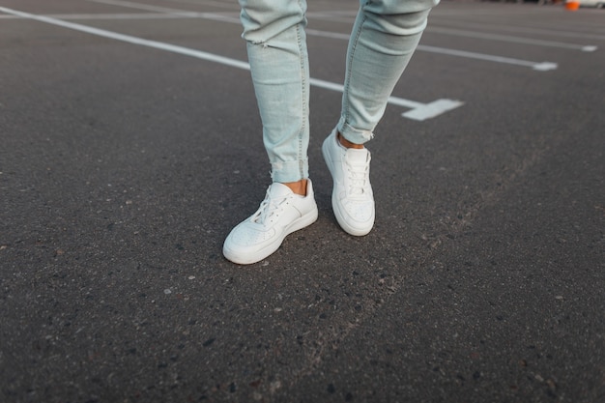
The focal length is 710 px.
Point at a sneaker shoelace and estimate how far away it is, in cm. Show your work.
Position in the image: (358, 177)
Endpoints: (357, 194), (359, 162)
Size in the image = √((359 - 357)² + (194 - 162)²) = 32 px
True size ≈ 7.9 cm
Distance from the camera = focal length · true size / size in the image = 710 · 7.9 / 32 = 175.3 cm
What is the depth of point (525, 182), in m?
2.059
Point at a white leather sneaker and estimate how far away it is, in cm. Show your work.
Position in the image: (350, 186)
Endpoints: (334, 129), (361, 235)
Size in the image = √((361 - 334)² + (235 - 129)²) = 109 px
True size ≈ 27.1 cm
Distance from the camera = focal length · true size / size in the image = 710 · 27.1 / 109 = 176.5 cm
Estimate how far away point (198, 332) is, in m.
1.409
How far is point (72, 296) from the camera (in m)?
1.474
